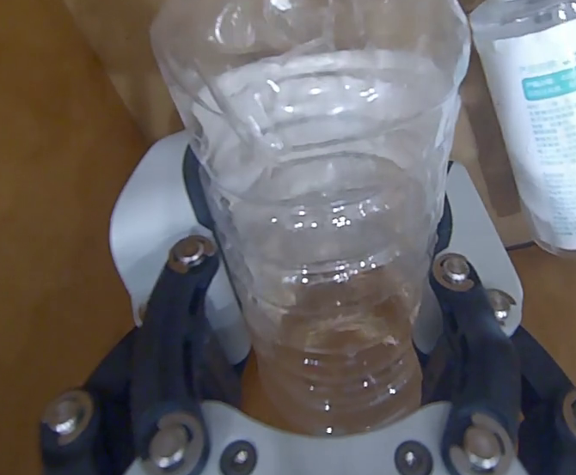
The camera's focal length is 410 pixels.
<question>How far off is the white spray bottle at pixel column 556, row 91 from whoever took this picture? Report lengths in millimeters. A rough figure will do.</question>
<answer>98</answer>
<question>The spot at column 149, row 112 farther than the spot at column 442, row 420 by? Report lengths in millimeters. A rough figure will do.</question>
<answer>103</answer>
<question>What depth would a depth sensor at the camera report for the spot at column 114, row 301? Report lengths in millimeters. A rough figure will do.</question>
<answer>157</answer>
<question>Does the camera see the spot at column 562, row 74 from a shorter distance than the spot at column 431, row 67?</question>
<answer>No</answer>
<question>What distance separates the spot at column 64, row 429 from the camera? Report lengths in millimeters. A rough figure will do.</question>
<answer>75</answer>
